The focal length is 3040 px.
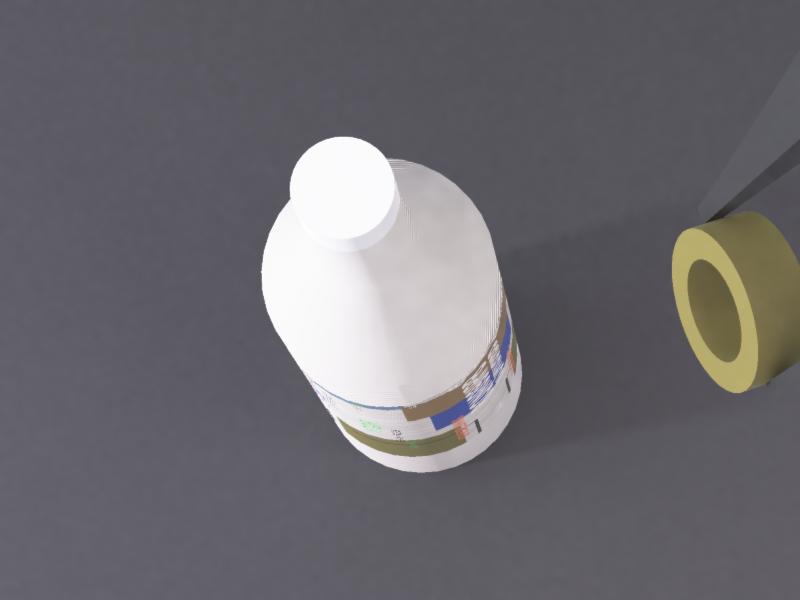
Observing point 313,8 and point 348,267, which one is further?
point 313,8

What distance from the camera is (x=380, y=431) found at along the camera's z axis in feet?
3.486

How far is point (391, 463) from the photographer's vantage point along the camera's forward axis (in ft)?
3.751

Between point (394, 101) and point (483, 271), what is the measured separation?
0.228 meters

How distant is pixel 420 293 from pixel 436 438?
0.152 meters

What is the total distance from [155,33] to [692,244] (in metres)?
0.360

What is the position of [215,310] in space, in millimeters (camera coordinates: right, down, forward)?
(-71, 4, 1174)

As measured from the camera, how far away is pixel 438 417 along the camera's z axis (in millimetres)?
1045

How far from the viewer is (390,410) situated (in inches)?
39.96

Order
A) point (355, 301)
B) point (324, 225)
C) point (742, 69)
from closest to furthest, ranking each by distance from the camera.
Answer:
point (324, 225) < point (355, 301) < point (742, 69)

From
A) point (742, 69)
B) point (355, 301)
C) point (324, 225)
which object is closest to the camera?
point (324, 225)

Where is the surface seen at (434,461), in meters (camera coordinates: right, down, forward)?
(0.013, 0.060, 1.130)

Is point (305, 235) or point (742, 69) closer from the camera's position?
point (305, 235)

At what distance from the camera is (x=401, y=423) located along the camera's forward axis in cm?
104.2

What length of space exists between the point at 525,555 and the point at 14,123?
10.39 inches

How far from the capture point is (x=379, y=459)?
1145 millimetres

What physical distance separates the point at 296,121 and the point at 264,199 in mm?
33

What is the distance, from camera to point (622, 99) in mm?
1177

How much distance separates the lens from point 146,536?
3.801ft

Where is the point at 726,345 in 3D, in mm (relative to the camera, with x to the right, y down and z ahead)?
(98, 14, 913)

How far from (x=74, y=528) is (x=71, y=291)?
3.65 inches

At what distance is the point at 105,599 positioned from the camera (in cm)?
115.5
